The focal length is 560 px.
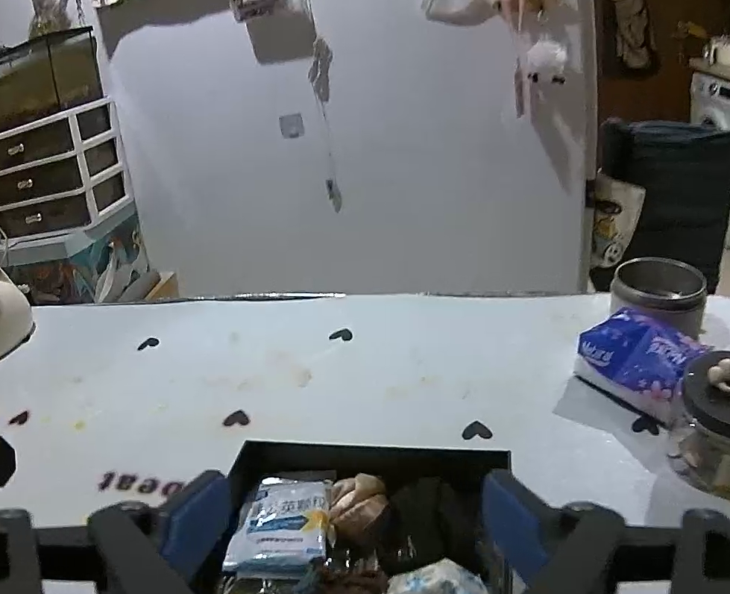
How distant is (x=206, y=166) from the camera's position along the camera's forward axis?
1.331 m

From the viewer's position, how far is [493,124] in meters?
1.163

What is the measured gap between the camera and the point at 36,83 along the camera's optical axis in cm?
107.2

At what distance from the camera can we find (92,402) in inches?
22.94

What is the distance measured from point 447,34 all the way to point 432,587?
3.587 feet

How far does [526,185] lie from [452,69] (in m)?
0.312

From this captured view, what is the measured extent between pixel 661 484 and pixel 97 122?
1.360 m

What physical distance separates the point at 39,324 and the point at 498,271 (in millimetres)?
1007

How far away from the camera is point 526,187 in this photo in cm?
121.8

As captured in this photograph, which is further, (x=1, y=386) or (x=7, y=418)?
(x=1, y=386)

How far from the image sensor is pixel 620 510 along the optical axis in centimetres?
37.4

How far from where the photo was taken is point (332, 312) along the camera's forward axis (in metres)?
0.704

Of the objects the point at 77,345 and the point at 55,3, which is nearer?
the point at 77,345

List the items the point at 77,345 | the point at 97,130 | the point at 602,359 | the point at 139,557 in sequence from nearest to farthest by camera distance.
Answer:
1. the point at 139,557
2. the point at 602,359
3. the point at 77,345
4. the point at 97,130

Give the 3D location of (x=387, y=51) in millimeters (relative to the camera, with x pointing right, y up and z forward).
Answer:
(49, 536, 1128)

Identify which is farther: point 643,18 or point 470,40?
point 643,18

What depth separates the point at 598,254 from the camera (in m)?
1.300

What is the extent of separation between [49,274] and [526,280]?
3.781 ft

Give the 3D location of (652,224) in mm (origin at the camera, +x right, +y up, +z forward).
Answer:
(707, 189, 1231)

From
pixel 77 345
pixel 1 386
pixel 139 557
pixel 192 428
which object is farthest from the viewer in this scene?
pixel 77 345

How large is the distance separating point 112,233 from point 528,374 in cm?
113.7

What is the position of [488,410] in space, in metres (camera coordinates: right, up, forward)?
(0.117, -0.105, 0.505)

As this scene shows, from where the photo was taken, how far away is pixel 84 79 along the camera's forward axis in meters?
1.169
